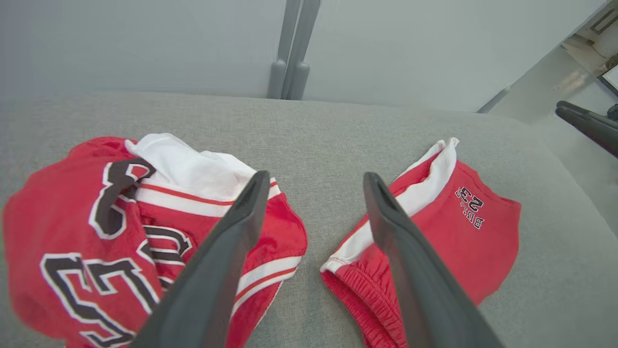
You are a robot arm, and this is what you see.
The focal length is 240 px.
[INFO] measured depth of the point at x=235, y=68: 62.2 centimetres.
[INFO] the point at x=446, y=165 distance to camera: 32.9 centimetres.
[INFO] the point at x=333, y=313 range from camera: 22.5 centimetres.
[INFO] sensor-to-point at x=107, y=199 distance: 14.1 centimetres.
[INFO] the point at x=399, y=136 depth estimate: 39.8 centimetres.
